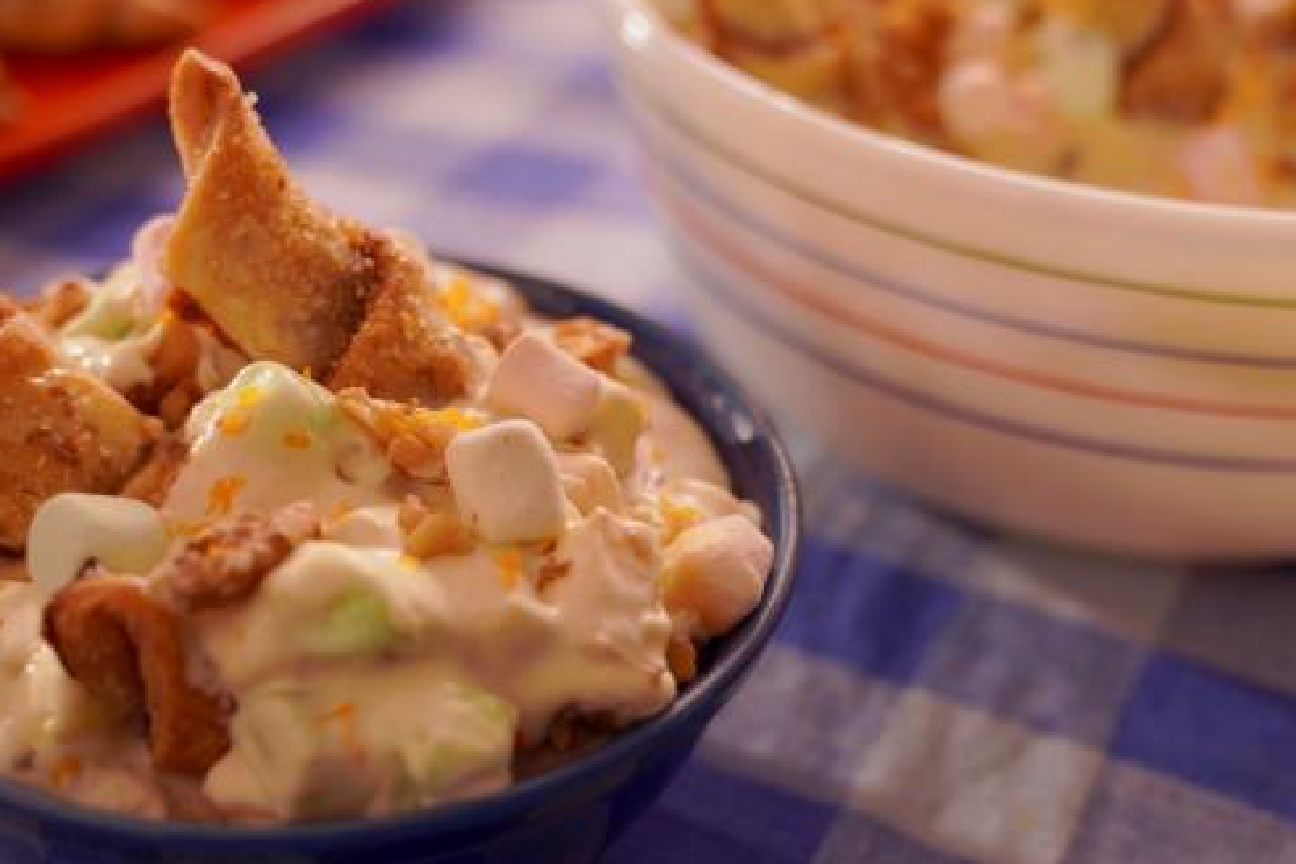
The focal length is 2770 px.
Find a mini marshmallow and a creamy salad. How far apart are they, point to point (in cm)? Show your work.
Mini marshmallow: pixel (93, 538), depth ≈ 34.2 cm
Creamy salad: pixel (277, 514), depth ≈ 33.8 cm
Gap in the image plane ≈ 2.3 cm
Depth gap = 34.2 - 33.8 = 0.4 cm
Total distance = √(gap in the image plane² + depth gap²) = √(2.3² + 0.4²) = 2.3 cm
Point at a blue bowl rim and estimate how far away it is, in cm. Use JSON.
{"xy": [362, 828], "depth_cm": 32.0}
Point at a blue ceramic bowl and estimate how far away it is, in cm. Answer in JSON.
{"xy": [333, 854], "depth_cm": 32.2}
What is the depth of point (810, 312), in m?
0.440
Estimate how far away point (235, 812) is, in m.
0.330
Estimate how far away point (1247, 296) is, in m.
0.389
